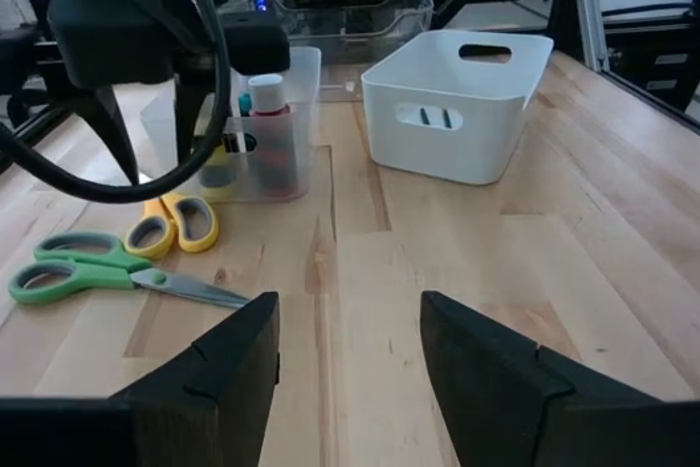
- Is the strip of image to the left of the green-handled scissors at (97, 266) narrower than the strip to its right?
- yes
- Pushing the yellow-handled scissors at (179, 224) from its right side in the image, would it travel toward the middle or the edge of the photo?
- the edge
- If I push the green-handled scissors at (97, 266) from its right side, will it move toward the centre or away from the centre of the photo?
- away from the centre
